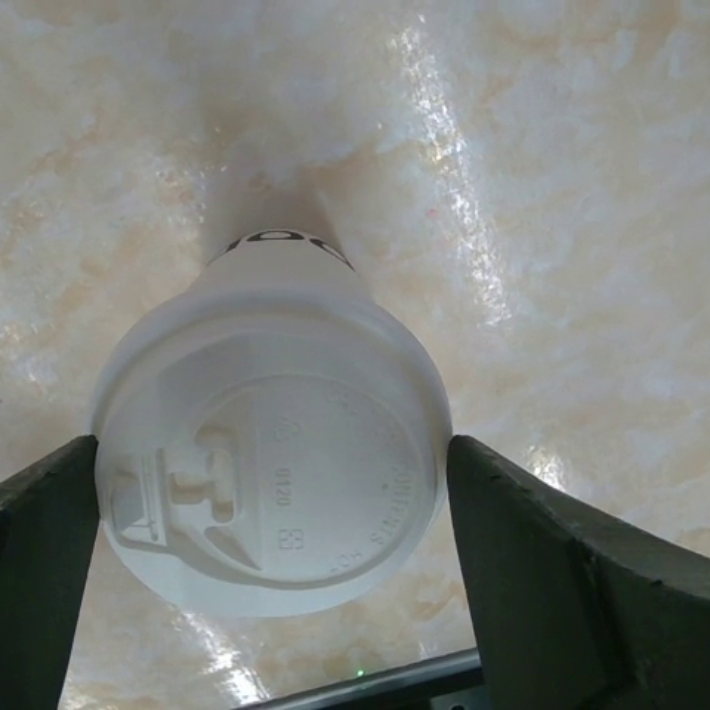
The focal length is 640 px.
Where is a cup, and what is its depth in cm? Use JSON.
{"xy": [272, 407], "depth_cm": 13.2}
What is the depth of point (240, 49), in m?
0.214
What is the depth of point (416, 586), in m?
0.318
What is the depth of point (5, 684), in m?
0.095
